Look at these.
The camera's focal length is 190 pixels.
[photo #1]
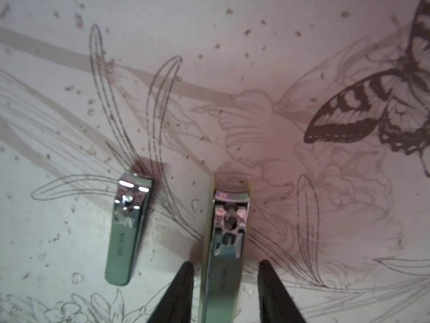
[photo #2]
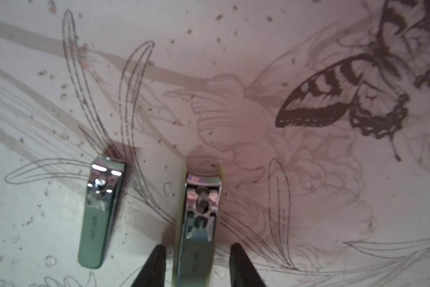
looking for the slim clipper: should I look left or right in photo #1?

left

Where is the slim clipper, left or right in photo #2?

left

